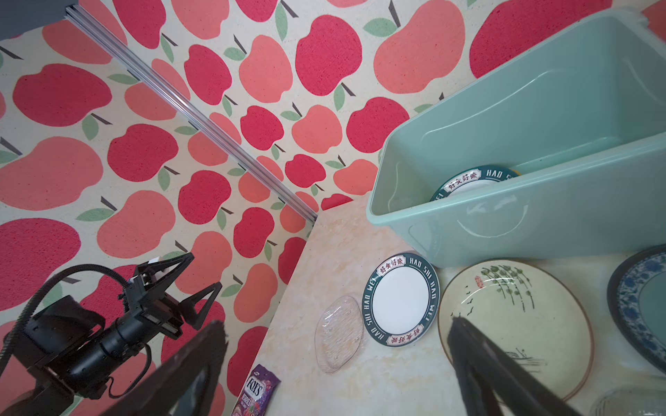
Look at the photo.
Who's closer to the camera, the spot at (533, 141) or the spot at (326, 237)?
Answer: the spot at (533, 141)
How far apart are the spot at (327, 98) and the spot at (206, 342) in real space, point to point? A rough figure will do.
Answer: 62 centimetres
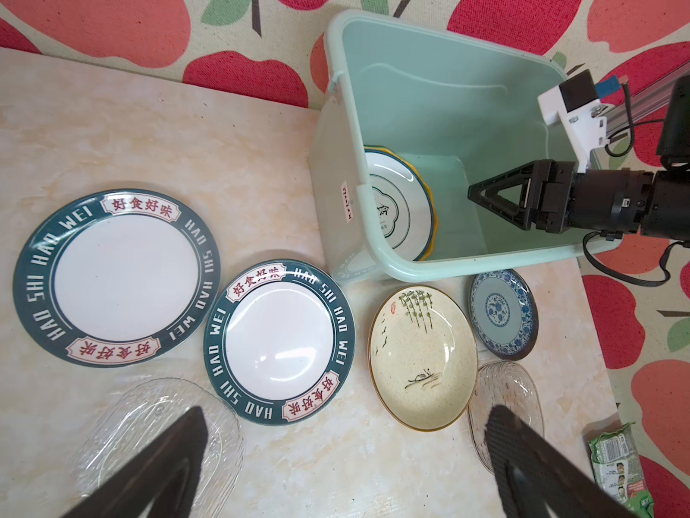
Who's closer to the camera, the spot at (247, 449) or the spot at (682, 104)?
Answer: the spot at (682, 104)
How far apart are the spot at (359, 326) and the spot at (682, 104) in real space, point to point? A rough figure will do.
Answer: 37 centimetres
